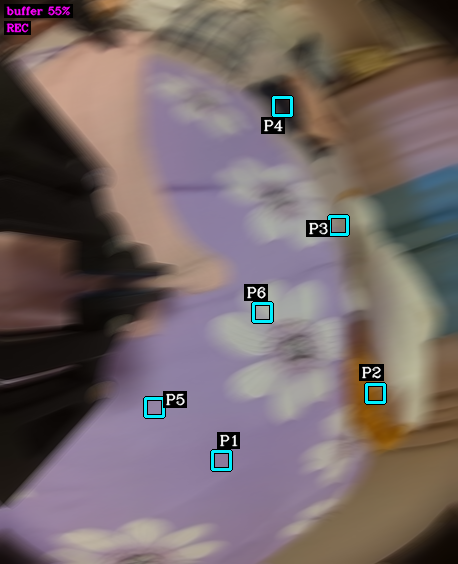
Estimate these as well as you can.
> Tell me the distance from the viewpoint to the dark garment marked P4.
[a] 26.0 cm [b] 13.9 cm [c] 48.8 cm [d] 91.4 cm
[c]
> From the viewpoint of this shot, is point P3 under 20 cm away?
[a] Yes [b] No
[b]
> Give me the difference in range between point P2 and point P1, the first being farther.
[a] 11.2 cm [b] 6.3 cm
[a]
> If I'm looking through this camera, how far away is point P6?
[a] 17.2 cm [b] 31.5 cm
[b]
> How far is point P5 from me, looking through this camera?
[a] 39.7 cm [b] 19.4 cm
[b]
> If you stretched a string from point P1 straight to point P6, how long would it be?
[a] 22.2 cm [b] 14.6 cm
[a]
